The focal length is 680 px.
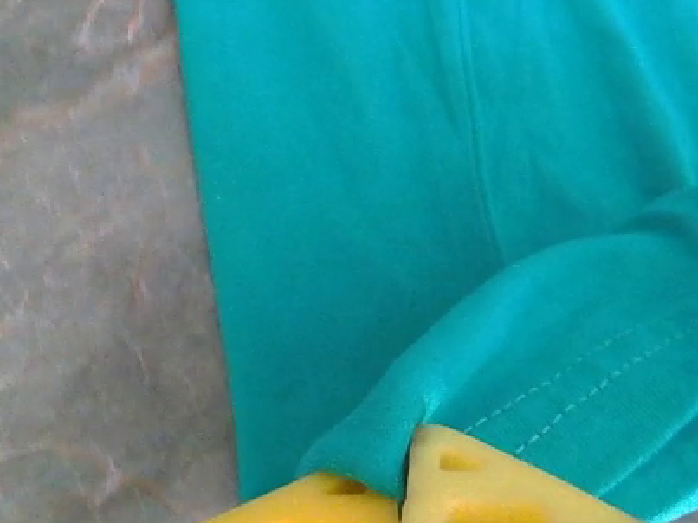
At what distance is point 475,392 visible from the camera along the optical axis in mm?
116

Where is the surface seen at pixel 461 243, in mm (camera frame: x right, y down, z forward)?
(37, -6, 221)

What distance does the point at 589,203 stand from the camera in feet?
0.75

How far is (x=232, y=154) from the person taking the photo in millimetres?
205

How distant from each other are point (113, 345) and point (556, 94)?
0.539ft

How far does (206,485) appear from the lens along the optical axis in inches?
8.15

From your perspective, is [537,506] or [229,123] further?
[229,123]

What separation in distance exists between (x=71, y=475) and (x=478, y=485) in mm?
155

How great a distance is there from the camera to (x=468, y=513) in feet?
0.24

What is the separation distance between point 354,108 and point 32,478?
0.14 m

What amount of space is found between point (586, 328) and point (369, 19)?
0.435 feet

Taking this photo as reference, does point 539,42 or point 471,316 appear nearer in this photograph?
point 471,316

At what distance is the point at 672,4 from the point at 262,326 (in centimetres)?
19.0

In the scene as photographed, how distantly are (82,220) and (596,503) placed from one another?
0.17 metres

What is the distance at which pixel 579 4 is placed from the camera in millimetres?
231

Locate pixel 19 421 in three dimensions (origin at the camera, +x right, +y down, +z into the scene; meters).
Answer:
(-0.089, 0.043, 0.194)

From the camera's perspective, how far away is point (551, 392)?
0.12 m

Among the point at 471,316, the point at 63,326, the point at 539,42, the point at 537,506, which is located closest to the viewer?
the point at 537,506

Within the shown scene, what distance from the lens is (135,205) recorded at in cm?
20.2

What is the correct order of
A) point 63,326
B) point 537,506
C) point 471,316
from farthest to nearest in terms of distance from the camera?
point 63,326 > point 471,316 > point 537,506

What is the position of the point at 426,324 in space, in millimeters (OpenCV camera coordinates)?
(25, 20, 218)

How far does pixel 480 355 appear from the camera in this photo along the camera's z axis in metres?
0.12

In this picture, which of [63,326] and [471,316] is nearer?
[471,316]
